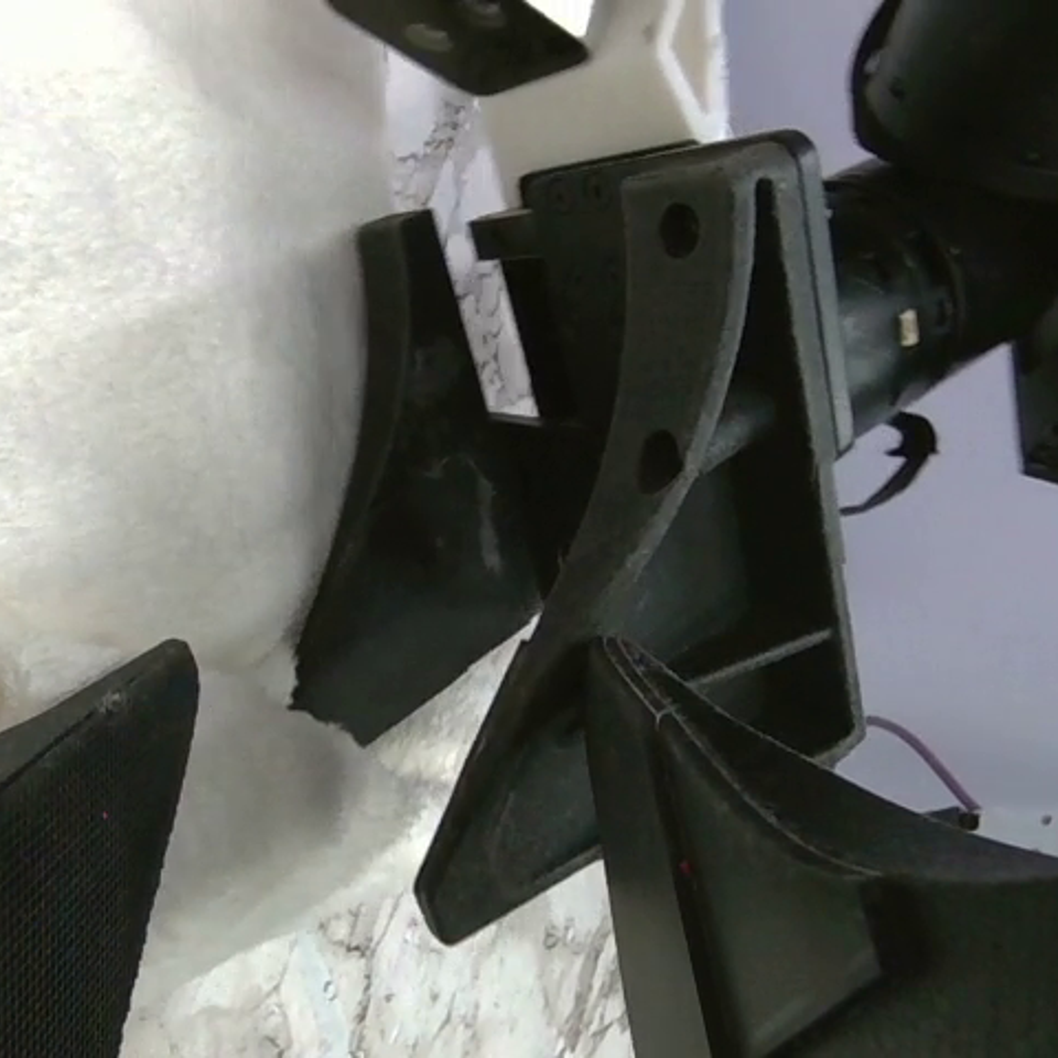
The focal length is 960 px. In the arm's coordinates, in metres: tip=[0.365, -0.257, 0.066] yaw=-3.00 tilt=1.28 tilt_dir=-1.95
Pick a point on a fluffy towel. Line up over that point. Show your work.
Fluffy towel: at (9, 210)
Spot straight below the gripper: (174, 657)
Error right in the picture ~ -0.038 m
Error up in the picture ~ 0.069 m
Picture right, in the arm's axes = (cos(yaw), sin(yaw)) = (cos(-3.00), sin(-3.00)) = (-0.990, -0.141)
Picture up, in the arm's axes = (-sin(yaw), cos(yaw)) = (0.141, -0.990)
Move = error right * picture right + error up * picture up = -0.038 * (-0.990, -0.141) + 0.069 * (0.141, -0.990) = (0.047, -0.063) m
Goal = tip + move = (0.365, -0.257) + (0.047, -0.063) = (0.412, -0.320) m
Length of the move = sqrt(0.047**2 + (-0.063)**2) = 0.079 m
Lined up before moving (within 0.02 m)? 0.079 >= 0.02, so no
